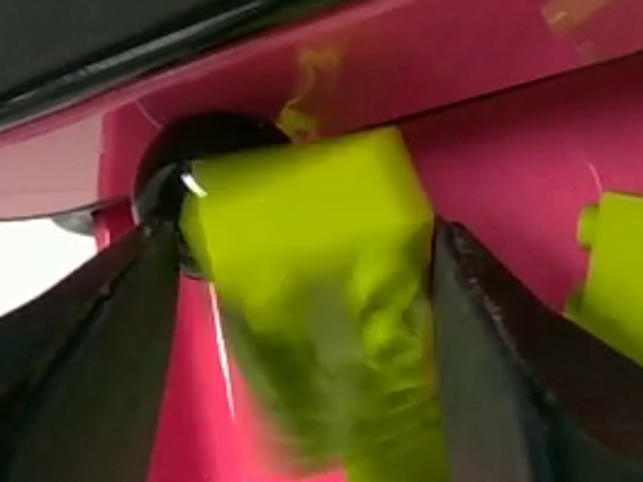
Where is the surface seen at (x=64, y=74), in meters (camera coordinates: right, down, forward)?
(-0.041, -0.026, 0.150)

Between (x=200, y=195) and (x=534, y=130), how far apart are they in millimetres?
95

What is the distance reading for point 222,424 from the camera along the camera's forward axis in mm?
265

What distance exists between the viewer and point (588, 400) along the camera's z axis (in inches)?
3.23

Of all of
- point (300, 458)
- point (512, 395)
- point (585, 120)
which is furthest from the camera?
point (585, 120)

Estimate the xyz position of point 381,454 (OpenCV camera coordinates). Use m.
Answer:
(0.012, 0.044, 0.203)

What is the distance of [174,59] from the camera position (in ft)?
0.455

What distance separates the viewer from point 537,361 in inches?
3.61

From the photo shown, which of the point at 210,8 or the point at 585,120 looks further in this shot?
the point at 585,120

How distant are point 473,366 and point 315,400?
0.180ft

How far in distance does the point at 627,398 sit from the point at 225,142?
9.1 centimetres

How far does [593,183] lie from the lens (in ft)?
0.681

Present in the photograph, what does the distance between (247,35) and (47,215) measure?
0.109 metres

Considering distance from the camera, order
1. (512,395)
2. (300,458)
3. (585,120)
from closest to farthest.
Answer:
(512,395) → (300,458) → (585,120)

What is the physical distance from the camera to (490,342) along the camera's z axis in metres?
0.098

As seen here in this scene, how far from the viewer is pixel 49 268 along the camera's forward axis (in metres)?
0.428

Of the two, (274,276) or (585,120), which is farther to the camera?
(585,120)

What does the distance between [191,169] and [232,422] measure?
0.123 meters

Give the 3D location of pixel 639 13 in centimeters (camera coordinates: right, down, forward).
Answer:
(4.6, -3.3, 13.5)

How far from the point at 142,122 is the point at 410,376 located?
0.204 ft

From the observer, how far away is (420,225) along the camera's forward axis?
0.483ft

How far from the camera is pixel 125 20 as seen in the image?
141 millimetres

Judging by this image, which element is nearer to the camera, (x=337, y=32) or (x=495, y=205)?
(x=337, y=32)
